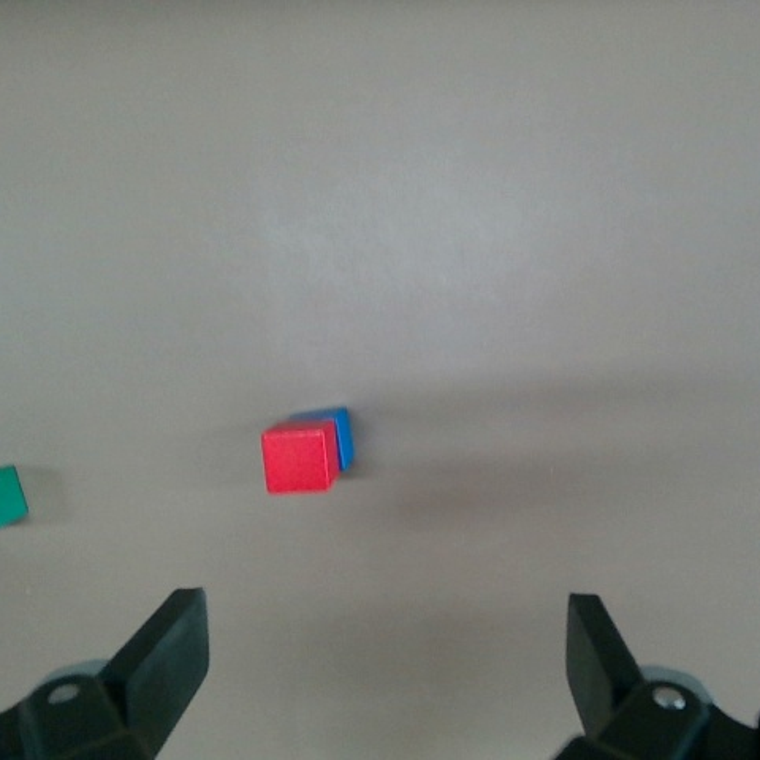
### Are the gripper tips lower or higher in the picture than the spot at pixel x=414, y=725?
The gripper tips are higher in the picture.

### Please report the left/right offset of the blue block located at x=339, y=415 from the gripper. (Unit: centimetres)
Around 6.8 centimetres to the left.

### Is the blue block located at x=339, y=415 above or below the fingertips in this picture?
The blue block located at x=339, y=415 appears above the fingertips in the picture.

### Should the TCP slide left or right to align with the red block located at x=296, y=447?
left

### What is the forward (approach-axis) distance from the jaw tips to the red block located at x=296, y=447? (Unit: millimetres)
Approx. 303 millimetres.

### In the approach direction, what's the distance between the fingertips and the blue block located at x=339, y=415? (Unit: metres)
About 0.377 metres along the axis.

